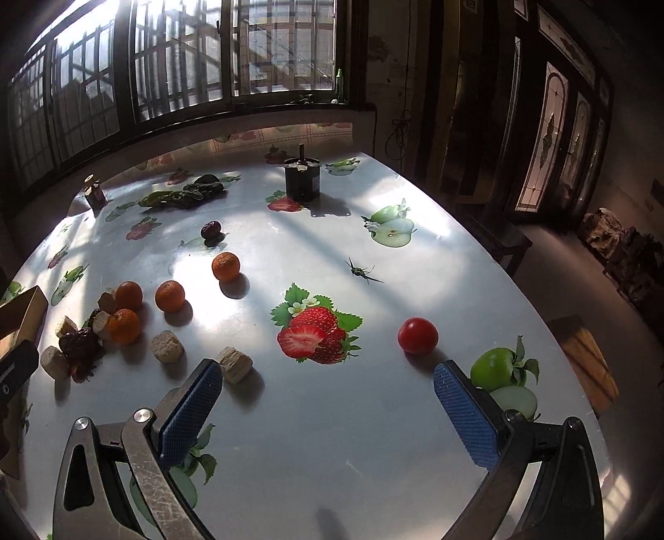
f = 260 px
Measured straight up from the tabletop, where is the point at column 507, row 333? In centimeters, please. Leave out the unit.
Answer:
2.0
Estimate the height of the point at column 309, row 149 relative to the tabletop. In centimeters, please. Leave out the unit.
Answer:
1.8
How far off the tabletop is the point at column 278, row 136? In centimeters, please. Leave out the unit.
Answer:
5.8
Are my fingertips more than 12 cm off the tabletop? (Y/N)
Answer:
N
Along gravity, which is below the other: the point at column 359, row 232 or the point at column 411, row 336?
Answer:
point at column 359, row 232
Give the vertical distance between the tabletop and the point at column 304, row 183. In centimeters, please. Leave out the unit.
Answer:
2.8
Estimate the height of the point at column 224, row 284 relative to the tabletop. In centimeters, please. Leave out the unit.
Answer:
0.0
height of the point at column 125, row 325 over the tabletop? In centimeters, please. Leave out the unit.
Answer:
2.3
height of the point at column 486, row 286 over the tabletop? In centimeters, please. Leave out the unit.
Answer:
2.8
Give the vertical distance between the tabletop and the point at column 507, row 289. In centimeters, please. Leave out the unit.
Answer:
3.6
